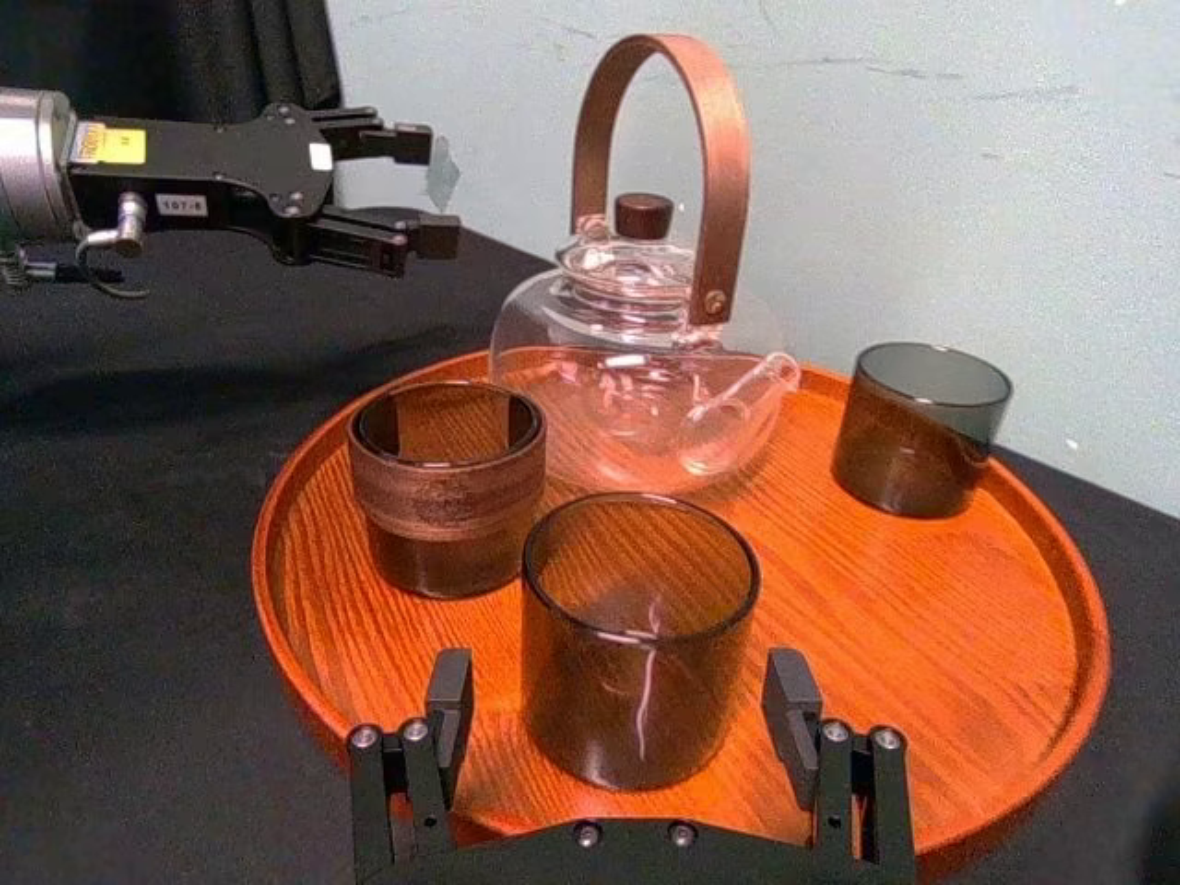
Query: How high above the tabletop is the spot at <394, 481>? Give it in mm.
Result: It's 57 millimetres up.
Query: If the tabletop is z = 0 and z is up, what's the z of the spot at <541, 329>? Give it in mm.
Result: It's 72 millimetres up.
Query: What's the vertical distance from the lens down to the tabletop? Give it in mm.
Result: The camera is at 193 millimetres.
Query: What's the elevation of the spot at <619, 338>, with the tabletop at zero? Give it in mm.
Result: It's 77 millimetres up.
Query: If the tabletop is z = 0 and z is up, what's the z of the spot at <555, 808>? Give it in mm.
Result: Its height is 0 millimetres.
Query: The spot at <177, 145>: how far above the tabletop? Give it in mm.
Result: It's 142 millimetres up.
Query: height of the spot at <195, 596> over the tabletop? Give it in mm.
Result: It's 0 millimetres up.
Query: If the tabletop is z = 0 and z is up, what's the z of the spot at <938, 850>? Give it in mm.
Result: Its height is 20 millimetres.
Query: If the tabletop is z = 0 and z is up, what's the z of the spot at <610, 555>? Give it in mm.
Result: Its height is 40 millimetres.
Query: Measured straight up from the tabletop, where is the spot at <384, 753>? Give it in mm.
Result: It's 76 millimetres up.
